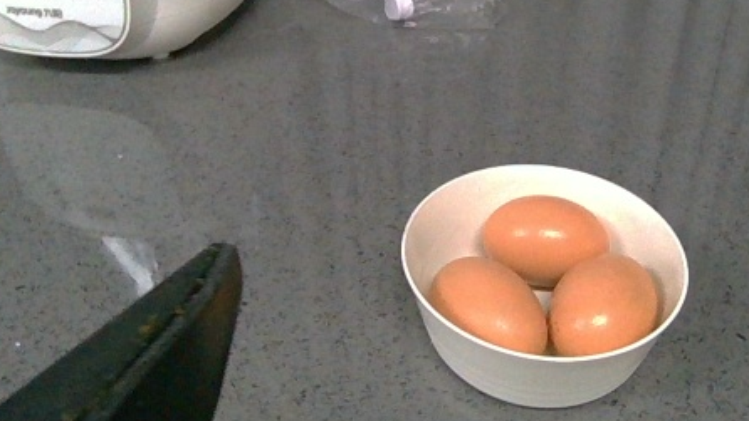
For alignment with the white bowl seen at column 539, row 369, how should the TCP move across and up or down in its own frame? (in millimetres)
31 to the right, 130 down
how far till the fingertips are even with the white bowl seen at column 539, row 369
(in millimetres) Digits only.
88
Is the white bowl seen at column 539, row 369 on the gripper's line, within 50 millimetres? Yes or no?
no
